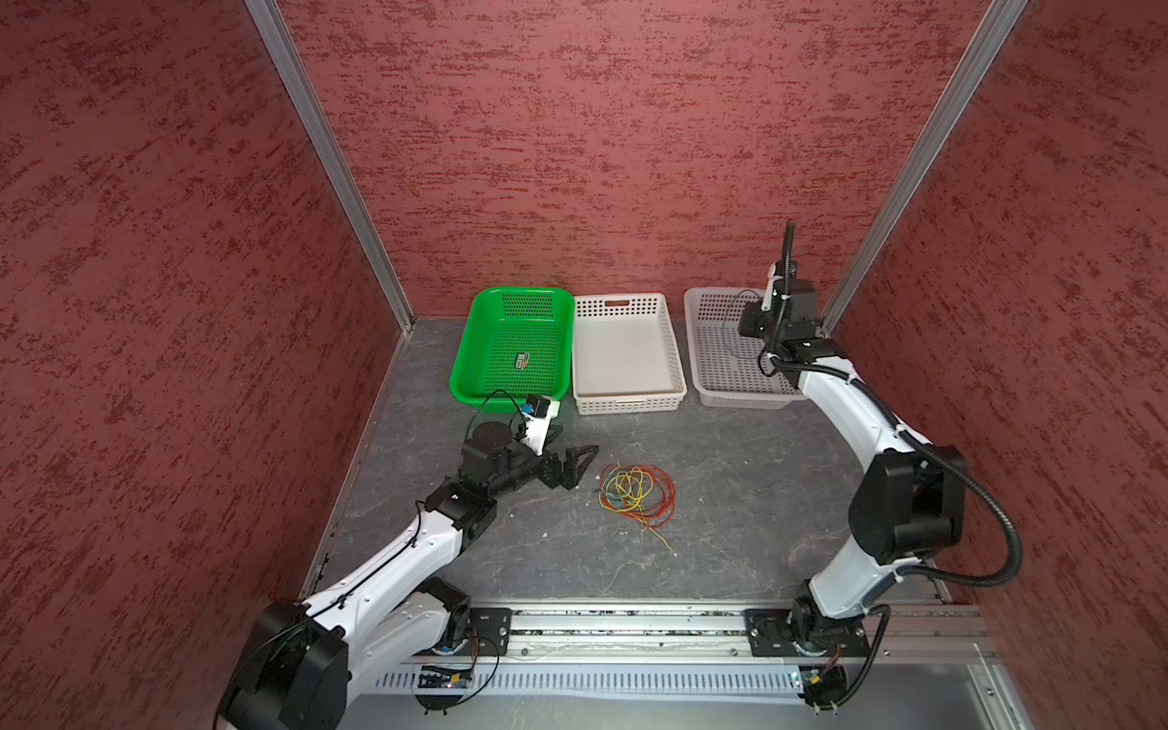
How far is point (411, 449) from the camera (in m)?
0.98
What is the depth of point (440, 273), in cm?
116.5
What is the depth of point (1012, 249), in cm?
72.6
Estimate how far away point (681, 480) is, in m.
0.94
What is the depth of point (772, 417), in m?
1.04
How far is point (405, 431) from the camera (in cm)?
102.0
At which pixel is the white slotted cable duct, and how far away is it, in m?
(780, 677), 0.718 m
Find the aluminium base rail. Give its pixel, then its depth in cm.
(541, 634), 76.3 cm
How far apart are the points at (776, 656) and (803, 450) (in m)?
0.43
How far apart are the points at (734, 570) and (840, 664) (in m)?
0.21
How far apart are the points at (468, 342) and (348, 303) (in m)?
0.27
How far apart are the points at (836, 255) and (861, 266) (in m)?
0.07
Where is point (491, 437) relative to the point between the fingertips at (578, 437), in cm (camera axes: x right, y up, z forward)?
-11.7, 2.9, -17.0
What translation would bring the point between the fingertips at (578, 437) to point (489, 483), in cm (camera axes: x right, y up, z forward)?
-11.9, -3.5, -17.4
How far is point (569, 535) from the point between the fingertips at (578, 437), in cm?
21.5
